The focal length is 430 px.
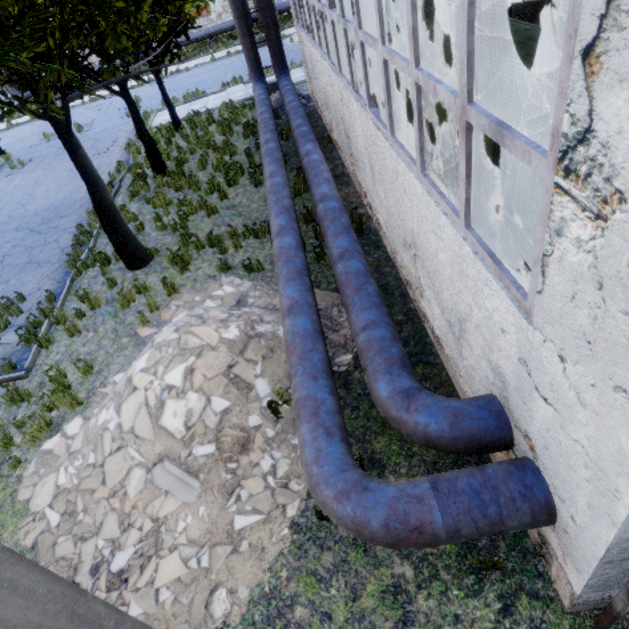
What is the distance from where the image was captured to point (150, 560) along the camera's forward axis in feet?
17.6

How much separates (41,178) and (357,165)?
623 inches

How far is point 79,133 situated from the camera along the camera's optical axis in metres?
22.4

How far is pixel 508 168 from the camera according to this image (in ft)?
19.5

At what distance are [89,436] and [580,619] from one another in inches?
255

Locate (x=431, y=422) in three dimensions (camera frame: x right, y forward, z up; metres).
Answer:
(1.20, 4.63, -1.11)

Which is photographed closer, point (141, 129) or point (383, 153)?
point (383, 153)

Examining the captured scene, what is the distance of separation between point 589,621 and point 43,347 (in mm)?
9930

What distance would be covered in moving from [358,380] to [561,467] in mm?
3377

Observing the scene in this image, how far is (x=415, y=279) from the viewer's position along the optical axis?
7012 millimetres

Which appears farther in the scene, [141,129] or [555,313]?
[141,129]

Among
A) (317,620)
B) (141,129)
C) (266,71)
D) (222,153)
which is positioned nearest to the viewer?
(317,620)

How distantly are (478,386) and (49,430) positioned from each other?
7.00 m

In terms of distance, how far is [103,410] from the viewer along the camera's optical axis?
6834mm

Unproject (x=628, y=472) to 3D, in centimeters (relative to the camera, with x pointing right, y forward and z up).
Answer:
(182, 272, -92)

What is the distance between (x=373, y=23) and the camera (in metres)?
24.5

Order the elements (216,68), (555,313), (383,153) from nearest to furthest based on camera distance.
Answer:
(555,313), (383,153), (216,68)

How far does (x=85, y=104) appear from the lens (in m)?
28.1

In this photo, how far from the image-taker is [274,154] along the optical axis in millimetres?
10564

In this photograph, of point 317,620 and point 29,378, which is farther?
point 29,378

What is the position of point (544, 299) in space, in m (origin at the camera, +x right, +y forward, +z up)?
(1.57, 3.09, 0.11)

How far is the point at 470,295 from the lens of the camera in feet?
15.1

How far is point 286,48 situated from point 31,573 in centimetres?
2887
